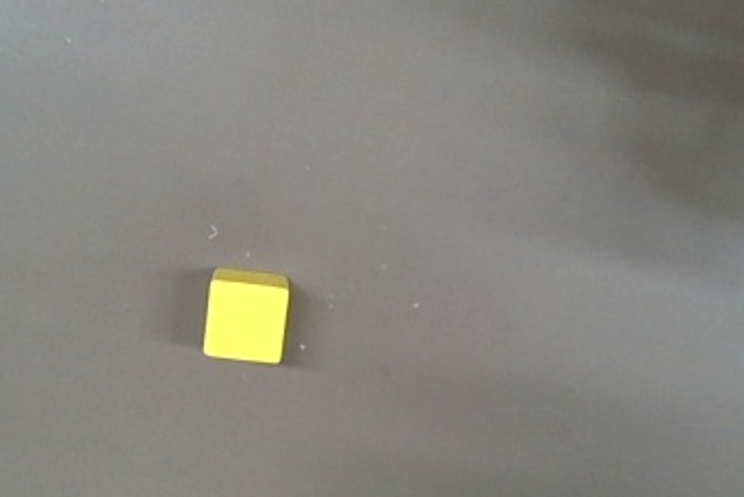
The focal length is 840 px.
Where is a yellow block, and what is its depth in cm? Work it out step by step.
Position in the image: (246, 317)
Edge pixels: (242, 359), (251, 272)
Apparent span = √((251 − 242)² + (359 − 272)²) = 87 px
True span ≈ 5.6 cm
Distance from the camera = focal length × true span ÷ apparent span = 840 × 5.6 ÷ 87 = 54.1 cm
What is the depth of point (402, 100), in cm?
56.2
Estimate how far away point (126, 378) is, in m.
0.583
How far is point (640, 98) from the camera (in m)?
0.565
